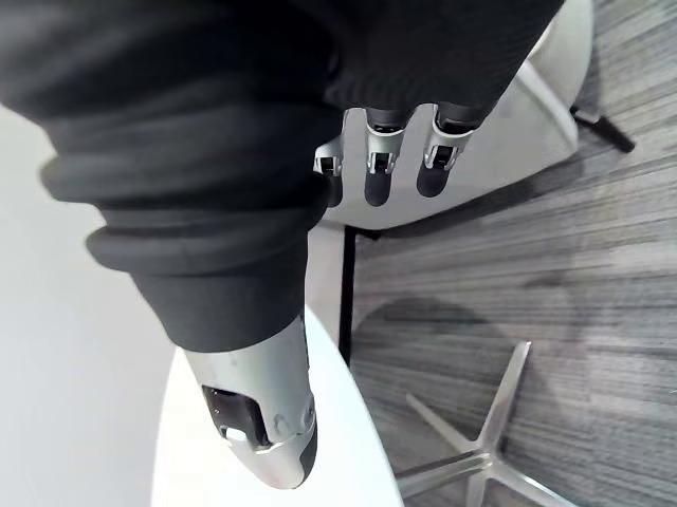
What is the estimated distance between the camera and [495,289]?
2.292 feet

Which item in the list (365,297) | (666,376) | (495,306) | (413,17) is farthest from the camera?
(365,297)

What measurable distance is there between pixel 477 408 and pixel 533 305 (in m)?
0.249

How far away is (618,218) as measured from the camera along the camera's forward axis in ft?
1.775

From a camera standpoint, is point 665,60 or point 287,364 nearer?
point 287,364

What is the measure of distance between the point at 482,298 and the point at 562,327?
163mm

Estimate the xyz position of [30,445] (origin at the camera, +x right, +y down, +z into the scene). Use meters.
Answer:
(-0.559, 0.335, 0.580)

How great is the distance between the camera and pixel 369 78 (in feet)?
0.226

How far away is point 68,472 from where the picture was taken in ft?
1.980

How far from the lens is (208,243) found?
52mm

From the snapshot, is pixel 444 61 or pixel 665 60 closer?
pixel 444 61

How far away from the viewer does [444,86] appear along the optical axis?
0.080 m

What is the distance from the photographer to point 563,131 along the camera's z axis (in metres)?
0.432

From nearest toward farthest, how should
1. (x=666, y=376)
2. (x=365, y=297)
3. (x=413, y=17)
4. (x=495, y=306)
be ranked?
1. (x=413, y=17)
2. (x=666, y=376)
3. (x=495, y=306)
4. (x=365, y=297)

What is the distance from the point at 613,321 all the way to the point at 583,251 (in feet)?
0.421

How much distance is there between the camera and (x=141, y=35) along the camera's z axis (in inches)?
1.48

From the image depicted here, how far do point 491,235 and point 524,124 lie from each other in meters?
0.360

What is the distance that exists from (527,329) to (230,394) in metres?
0.706

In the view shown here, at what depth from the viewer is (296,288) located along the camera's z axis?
2.73 inches

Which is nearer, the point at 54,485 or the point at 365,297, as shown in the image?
the point at 54,485

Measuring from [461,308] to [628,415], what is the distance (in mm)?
336

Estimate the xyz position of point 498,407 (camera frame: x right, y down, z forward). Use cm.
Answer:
(33.4, 28.0, 63.2)

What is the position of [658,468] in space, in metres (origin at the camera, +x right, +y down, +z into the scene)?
(0.481, 0.297, 0.449)
